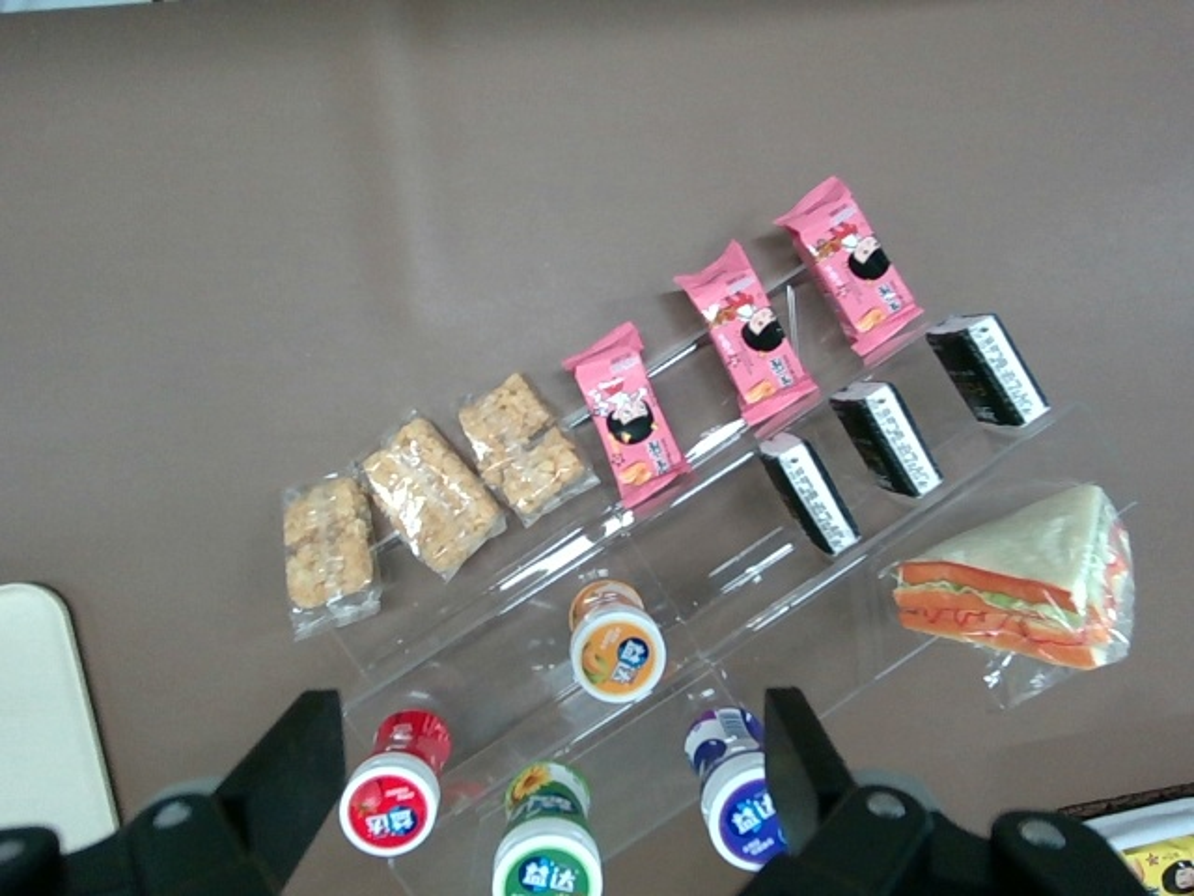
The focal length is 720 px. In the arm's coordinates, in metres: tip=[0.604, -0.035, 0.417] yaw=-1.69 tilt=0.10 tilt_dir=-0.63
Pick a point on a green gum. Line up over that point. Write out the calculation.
Green gum: pixel (545, 863)
Going straight down, the gripper lands at: (571, 499)
Offset right in the image ≈ -0.017 m
Offset up in the image ≈ -0.161 m
Image right, in the arm's axes = (cos(yaw), sin(yaw)) = (cos(-1.69), sin(-1.69)) = (-0.119, -0.993)
Image up, in the arm's axes = (-sin(yaw), cos(yaw)) = (0.993, -0.119)
Move = offset right × image right + offset up × image up = -0.017 × (-0.119, -0.993) + (-0.161) × (0.993, -0.119) = (-0.158, 0.036) m
Target = tip + move = (0.604, -0.035) + (-0.158, 0.036) = (0.446, 0.001) m
Distance to move = √((-0.158)² + 0.036²) = 0.162 m
Lined up before the move (within 0.02 m)? 0.162 ≥ 0.02, so no
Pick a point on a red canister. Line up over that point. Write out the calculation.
Red canister: pixel (396, 803)
Going straight down, the gripper lands at: (571, 499)
Offset right in the image ≈ -0.105 m
Offset up in the image ≈ -0.159 m
Image right, in the arm's axes = (cos(yaw), sin(yaw)) = (cos(-1.69), sin(-1.69)) = (-0.119, -0.993)
Image up, in the arm's axes = (-sin(yaw), cos(yaw)) = (0.993, -0.119)
Move = offset right × image right + offset up × image up = -0.105 × (-0.119, -0.993) + (-0.159) × (0.993, -0.119) = (-0.145, 0.123) m
Target = tip + move = (0.604, -0.035) + (-0.145, 0.123) = (0.459, 0.088) m
Distance to move = √((-0.145)² + 0.123²) = 0.190 m
Lined up before the move (within 0.02 m)? 0.190 ≥ 0.02, so no
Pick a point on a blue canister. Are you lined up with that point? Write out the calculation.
Blue canister: pixel (743, 811)
Going straight down, the gripper lands at: (571, 499)
Offset right in the image ≈ 0.083 m
Offset up in the image ≈ -0.140 m
Image right, in the arm's axes = (cos(yaw), sin(yaw)) = (cos(-1.69), sin(-1.69)) = (-0.119, -0.993)
Image up, in the arm's axes = (-sin(yaw), cos(yaw)) = (0.993, -0.119)
Move = offset right × image right + offset up × image up = 0.083 × (-0.119, -0.993) + (-0.140) × (0.993, -0.119) = (-0.149, -0.066) m
Target = tip + move = (0.604, -0.035) + (-0.149, -0.066) = (0.455, -0.101) m
Distance to move = √((-0.149)² + (-0.066)²) = 0.163 m
Lined up (within 0.02 m)? 0.163 ≥ 0.02, so no
